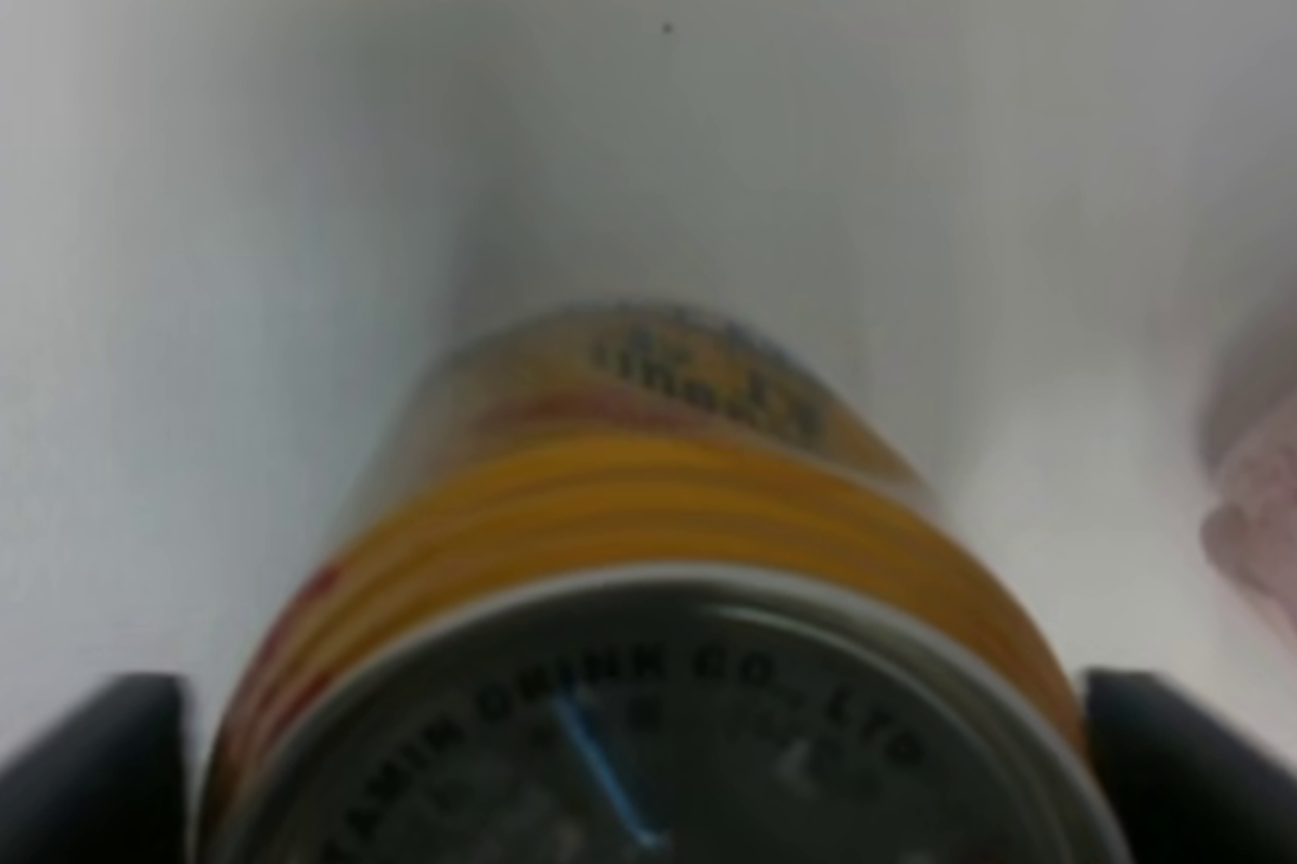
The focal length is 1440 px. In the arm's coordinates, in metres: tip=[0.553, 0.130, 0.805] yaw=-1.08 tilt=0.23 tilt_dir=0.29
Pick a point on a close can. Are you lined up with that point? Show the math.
Close can: at (663, 552)
Spot straight below the gripper: (638, 772)
Offset right in the image ≈ -0.002 m
Offset up in the image ≈ 0.027 m
Image right, in the arm's axes = (cos(yaw), sin(yaw)) = (cos(-1.08), sin(-1.08)) = (0.471, -0.882)
Image up, in the arm's axes = (-sin(yaw), cos(yaw)) = (0.882, 0.471)
Move = offset right × image right + offset up × image up = -0.002 × (0.471, -0.882) + 0.027 × (0.882, 0.471) = (0.023, 0.014) m
Target = tip + move = (0.553, 0.130) + (0.023, 0.014) = (0.576, 0.144) m
Distance to move = √(0.023² + 0.014²) = 0.027 m
Lined up (within 0.02 m)? 0.027 ≥ 0.02, so no
